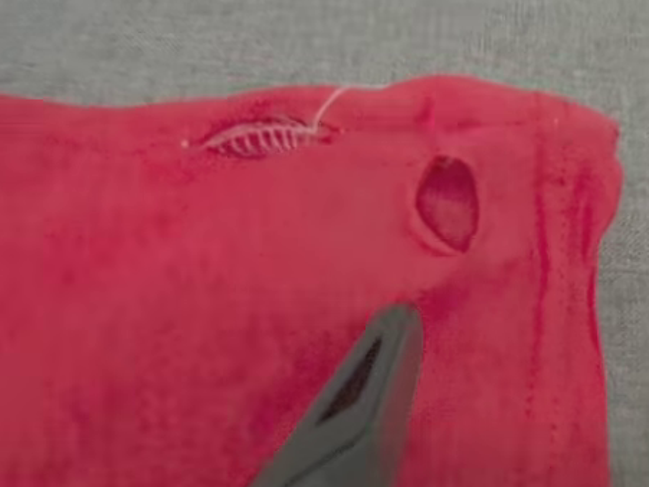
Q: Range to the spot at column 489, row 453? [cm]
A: 11.8 cm
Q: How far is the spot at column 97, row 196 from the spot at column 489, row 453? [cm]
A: 8.5 cm
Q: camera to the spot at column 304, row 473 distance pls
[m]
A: 0.081 m
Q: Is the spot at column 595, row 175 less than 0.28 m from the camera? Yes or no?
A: Yes
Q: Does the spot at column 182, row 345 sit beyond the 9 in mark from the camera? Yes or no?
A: No
